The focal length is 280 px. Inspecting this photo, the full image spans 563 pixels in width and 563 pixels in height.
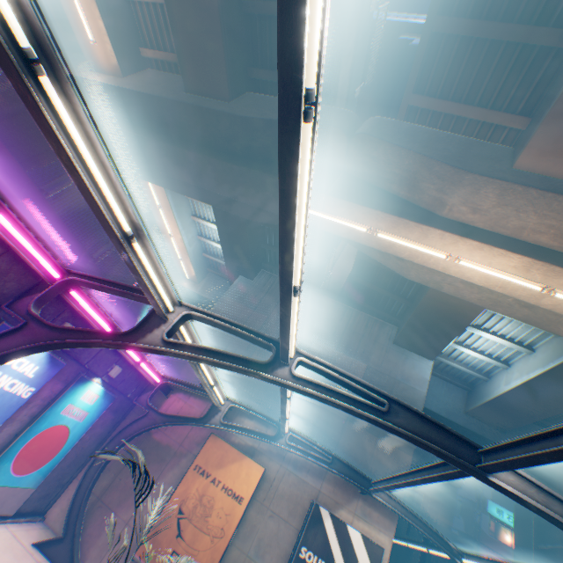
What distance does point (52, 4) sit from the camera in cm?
1293

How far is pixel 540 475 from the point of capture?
51.8 feet

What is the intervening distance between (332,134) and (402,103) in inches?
91.8

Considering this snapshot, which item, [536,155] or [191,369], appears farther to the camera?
[191,369]

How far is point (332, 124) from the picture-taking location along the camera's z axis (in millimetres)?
9078

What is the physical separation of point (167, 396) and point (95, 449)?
3.33m

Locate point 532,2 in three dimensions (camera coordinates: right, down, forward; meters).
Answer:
(5.83, -6.48, 6.53)

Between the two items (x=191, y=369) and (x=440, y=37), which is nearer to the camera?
(x=440, y=37)

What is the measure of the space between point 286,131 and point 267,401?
13.3 metres

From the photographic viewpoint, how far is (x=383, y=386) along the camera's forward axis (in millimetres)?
13992

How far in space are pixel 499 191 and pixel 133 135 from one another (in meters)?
13.2

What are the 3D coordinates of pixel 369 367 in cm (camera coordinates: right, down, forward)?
(459, 445, 1461)

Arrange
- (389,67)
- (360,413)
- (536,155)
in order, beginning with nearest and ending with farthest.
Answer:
(360,413) < (536,155) < (389,67)

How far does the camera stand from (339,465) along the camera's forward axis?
10.6 m

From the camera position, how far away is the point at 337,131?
9.04 m

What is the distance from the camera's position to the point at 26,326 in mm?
6137

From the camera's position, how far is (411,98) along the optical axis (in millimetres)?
8719

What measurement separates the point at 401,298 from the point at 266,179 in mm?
9342

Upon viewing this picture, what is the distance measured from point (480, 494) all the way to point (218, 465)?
3259 cm

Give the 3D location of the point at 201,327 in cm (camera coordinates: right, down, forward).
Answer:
(-454, 263, 1605)

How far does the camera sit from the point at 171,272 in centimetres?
2342

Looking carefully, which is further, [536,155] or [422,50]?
[422,50]

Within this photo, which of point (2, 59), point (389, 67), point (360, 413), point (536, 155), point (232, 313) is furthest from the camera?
point (389, 67)
